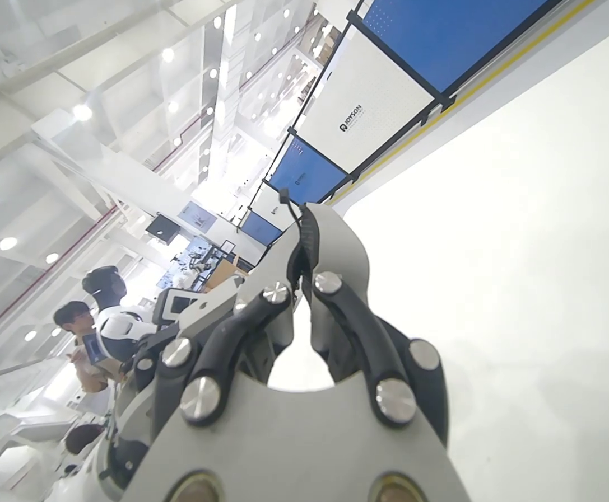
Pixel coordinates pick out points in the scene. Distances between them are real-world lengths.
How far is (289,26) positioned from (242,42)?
4.678 feet

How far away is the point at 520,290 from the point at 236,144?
604.3cm

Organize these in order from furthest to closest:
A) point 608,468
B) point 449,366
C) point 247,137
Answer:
1. point 247,137
2. point 449,366
3. point 608,468

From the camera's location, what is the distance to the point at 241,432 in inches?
2.34

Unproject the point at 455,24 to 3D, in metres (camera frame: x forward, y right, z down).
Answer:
(1.302, 0.920, -1.383)

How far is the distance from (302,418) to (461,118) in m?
1.953

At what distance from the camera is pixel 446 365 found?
23.5 centimetres

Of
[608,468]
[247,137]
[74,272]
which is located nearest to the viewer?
[608,468]

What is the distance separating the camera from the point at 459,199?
32.7 centimetres

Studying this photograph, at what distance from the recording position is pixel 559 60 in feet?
3.233

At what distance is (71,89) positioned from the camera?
270.3 centimetres

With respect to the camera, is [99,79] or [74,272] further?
[74,272]

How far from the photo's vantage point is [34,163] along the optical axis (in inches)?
115.61

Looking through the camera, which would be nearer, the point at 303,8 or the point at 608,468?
the point at 608,468

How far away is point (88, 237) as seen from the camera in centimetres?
432.2

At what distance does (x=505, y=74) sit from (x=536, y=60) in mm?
176

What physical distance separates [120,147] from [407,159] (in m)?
4.224

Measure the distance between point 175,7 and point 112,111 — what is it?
5.395 feet

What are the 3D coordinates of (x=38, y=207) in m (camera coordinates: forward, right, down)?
(3.508, -3.488, -0.607)

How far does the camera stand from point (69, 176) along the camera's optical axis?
350.6cm

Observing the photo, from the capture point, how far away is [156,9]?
119.42 inches

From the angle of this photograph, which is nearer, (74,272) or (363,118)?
(363,118)

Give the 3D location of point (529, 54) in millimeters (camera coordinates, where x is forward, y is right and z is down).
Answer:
(1191, 1263, -1105)
